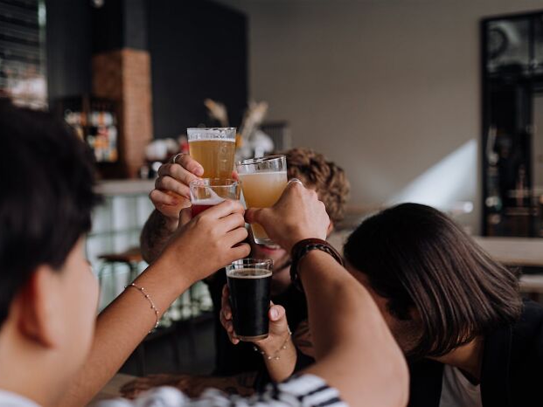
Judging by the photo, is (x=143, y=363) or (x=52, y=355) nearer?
(x=52, y=355)

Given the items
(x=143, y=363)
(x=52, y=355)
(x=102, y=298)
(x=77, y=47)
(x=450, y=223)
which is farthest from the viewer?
(x=77, y=47)

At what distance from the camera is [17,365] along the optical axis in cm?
63

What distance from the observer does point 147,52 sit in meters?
6.69

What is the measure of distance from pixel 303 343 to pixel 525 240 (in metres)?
2.93

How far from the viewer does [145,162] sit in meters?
5.99

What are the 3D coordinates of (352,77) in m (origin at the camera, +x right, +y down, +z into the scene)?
(1.26, -1.96, 8.41)

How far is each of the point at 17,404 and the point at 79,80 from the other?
6393mm

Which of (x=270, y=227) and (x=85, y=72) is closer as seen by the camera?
(x=270, y=227)

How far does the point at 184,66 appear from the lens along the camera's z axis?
25.2 feet

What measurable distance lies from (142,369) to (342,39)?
6.42 metres

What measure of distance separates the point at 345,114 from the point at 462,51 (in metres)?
1.89

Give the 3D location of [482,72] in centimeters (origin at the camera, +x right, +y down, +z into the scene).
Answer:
(290, -180, 751)

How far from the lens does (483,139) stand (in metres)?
7.58

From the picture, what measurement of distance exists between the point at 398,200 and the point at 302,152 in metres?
6.51

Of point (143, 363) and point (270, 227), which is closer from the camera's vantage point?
point (270, 227)

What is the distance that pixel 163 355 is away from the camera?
169 inches

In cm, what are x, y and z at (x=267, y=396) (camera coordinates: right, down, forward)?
(-1, 24, 68)

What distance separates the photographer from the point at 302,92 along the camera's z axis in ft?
29.0

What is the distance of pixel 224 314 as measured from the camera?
112 cm

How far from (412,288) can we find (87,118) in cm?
519

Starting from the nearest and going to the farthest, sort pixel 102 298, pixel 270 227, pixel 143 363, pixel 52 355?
pixel 52 355 < pixel 270 227 < pixel 143 363 < pixel 102 298

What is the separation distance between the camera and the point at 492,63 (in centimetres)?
747
